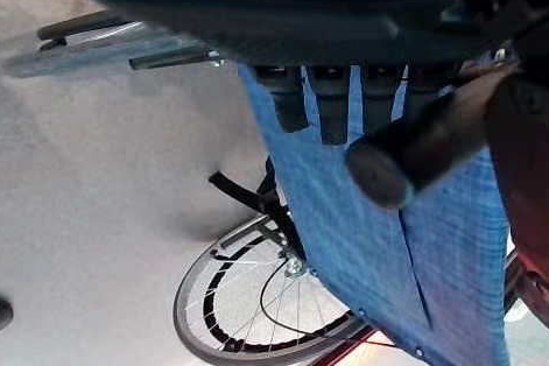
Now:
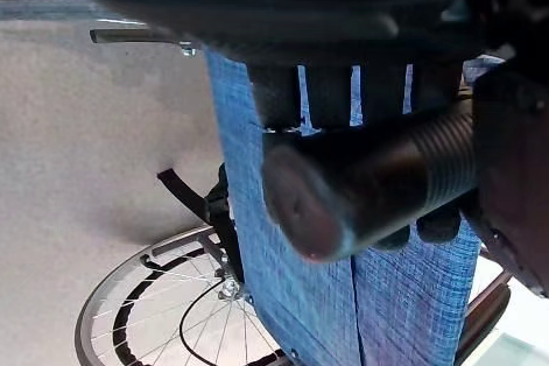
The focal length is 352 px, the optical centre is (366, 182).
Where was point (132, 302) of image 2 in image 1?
[213, 291]
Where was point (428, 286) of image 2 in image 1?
[471, 230]
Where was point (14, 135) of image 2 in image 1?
[84, 166]
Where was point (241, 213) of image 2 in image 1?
[294, 199]
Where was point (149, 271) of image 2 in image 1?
[221, 262]
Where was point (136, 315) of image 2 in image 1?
[220, 301]
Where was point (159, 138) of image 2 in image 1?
[202, 144]
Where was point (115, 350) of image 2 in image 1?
[210, 332]
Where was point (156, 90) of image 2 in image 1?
[191, 101]
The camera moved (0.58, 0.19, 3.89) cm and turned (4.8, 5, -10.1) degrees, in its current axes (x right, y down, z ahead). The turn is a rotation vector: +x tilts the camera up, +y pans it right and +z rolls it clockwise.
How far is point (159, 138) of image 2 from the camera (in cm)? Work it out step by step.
Match in image 1: (202, 144)
Lens distortion: small
Without the rotation = (202, 144) rotated by (-4.8, -5, 10.1) degrees = (172, 141)
Parallax in x = 172 - 159 = 13 px
Pixels from centre = 172 - 366 = -194 px
Depth = (focal length · move right - pixels from centre · move ahead) / parallax = (352 · 0.58 - (-194) · 3.89) / 13 = (204.16 - (-754.66)) / 13 = 958.82 / 13 = 73.8 cm
